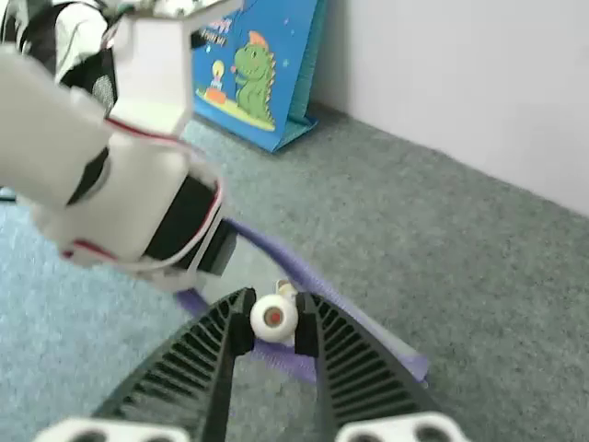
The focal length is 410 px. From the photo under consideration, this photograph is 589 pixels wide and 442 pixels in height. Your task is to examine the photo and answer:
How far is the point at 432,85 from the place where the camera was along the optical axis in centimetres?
44.7

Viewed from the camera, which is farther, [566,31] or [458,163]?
[458,163]

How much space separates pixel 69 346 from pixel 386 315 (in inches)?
11.01

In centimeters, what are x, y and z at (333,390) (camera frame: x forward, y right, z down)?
(8.7, 0.6, 3.5)

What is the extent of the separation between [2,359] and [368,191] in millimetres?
386

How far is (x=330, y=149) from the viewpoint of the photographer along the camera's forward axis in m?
0.521

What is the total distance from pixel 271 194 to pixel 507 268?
25.4cm

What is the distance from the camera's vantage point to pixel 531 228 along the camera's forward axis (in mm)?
411

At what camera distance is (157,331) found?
1.208 feet

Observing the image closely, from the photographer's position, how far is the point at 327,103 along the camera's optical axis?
1.896 feet

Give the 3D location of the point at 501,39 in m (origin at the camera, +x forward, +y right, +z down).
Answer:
(0.373, 0.177, -0.163)

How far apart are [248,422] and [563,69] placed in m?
0.385

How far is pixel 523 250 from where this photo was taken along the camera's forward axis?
39.6 cm

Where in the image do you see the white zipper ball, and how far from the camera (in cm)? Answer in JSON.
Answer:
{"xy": [272, 316], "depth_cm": 11.7}

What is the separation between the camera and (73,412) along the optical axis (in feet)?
1.067

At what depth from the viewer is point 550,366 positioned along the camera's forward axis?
0.321 metres

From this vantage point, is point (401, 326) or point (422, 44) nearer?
point (401, 326)

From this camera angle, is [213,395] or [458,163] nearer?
[213,395]
